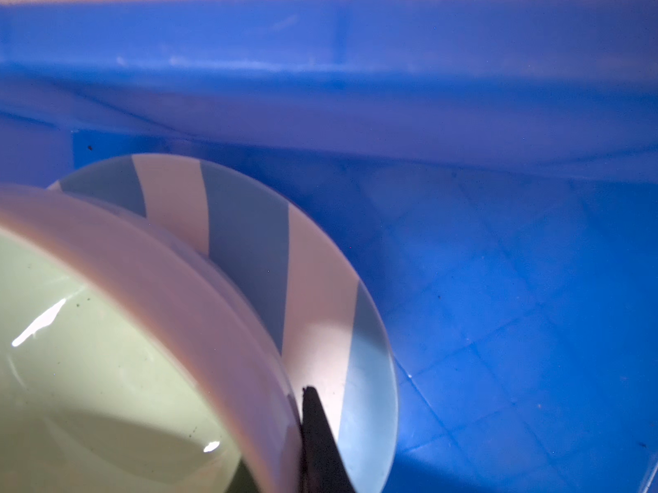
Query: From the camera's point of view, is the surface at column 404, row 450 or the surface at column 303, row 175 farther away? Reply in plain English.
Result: Probably the surface at column 404, row 450.
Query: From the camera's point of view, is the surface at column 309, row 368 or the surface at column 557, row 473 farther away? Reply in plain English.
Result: Probably the surface at column 557, row 473.
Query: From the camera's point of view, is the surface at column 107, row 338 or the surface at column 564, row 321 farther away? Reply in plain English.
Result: Probably the surface at column 564, row 321.
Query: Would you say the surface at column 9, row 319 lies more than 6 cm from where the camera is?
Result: Yep
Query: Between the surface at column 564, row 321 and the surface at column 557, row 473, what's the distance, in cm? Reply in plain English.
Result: Close to 7.9 cm.
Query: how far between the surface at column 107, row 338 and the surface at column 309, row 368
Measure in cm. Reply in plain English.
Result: Around 8.5 cm.
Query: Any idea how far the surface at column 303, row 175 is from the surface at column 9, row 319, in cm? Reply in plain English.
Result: Roughly 13.4 cm in a straight line.
